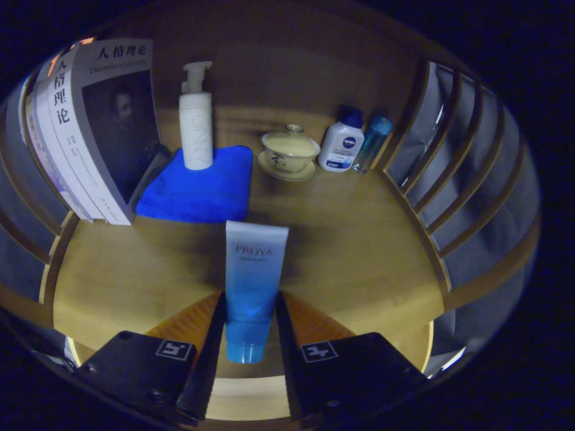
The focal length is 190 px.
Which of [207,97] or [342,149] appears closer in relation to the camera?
[207,97]

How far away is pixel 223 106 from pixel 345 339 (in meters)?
0.308

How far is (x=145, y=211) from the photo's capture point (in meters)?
0.175

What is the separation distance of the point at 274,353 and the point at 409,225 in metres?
0.282

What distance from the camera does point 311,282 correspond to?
0.176 m

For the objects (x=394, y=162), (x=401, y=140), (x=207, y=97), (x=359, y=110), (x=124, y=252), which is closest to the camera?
(x=124, y=252)

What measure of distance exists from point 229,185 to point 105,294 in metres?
0.203

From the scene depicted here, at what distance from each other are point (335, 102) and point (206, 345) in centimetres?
34.0

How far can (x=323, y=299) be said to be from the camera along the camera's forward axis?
0.165 m

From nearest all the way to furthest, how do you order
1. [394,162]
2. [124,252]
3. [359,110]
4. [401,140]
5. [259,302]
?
[259,302]
[124,252]
[359,110]
[401,140]
[394,162]

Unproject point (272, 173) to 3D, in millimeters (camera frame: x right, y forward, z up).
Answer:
(-19, 262, 67)

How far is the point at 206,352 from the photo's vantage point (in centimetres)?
5.6

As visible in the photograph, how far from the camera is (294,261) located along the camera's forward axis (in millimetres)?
189

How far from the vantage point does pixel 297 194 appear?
0.262 meters

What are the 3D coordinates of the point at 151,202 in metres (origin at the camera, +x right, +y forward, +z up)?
(-0.151, 0.177, 0.018)

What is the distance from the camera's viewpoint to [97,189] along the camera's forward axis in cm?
11.8

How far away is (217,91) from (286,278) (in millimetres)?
279

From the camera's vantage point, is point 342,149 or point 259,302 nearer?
point 259,302

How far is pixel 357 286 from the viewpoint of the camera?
7.16 inches

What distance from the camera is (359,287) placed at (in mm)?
182

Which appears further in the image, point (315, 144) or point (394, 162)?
point (394, 162)

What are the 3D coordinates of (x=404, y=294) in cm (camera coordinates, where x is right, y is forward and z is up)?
(14.8, 18.2, -10.7)

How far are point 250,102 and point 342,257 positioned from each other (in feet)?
0.853
